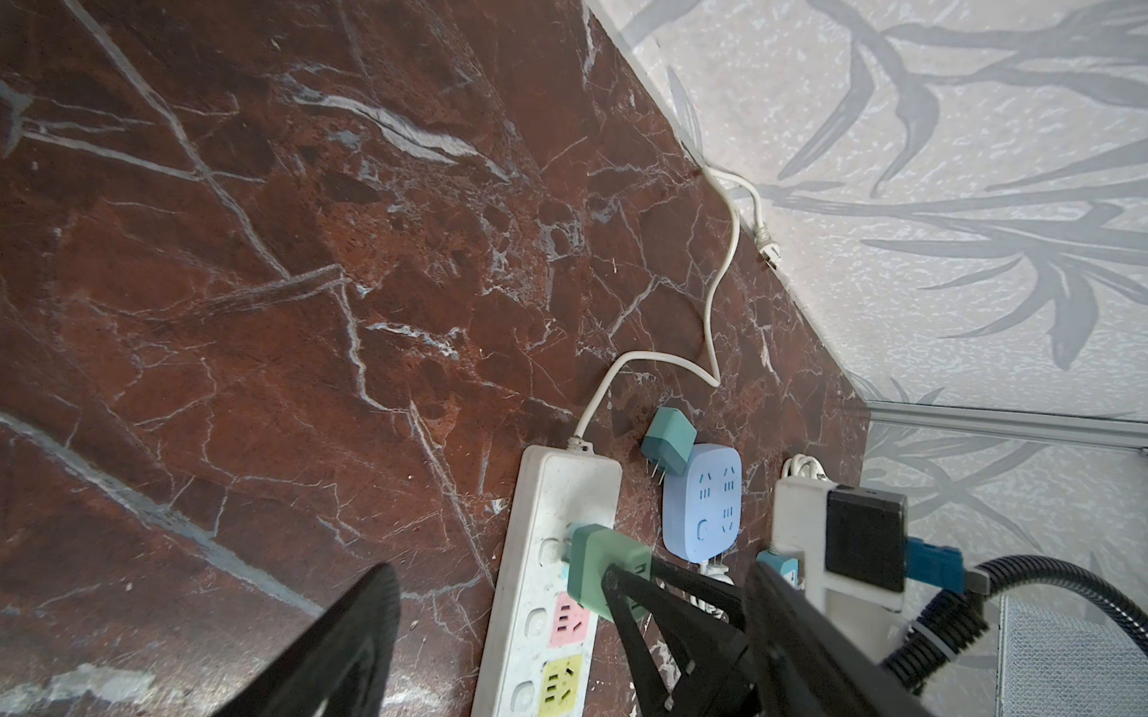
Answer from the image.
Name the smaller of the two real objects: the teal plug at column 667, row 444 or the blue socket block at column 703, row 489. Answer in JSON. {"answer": "teal plug"}
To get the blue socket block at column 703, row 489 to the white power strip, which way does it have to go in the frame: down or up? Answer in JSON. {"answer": "down"}
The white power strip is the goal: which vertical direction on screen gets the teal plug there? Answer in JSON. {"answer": "down"}
